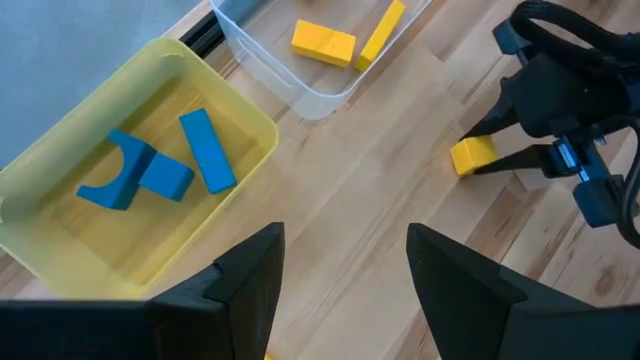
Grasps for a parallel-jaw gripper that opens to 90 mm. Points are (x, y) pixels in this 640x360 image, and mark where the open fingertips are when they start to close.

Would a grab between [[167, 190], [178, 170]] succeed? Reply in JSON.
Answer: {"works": false, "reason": "too_narrow"}

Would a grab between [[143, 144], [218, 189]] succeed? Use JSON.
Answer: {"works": false, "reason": "blocked"}

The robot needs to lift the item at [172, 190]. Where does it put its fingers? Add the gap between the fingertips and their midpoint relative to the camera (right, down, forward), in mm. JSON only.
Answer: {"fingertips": [[160, 203], [184, 157]], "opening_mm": 45, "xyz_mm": [-132, -2, 286]}

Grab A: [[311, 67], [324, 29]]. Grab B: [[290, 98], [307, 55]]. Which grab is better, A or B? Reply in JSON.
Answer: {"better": "A", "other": "finger_hits_object"}

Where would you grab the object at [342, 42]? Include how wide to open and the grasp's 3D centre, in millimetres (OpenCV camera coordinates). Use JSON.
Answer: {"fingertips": [[316, 84], [325, 16]], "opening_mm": 77, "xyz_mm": [-1, -136, 330]}

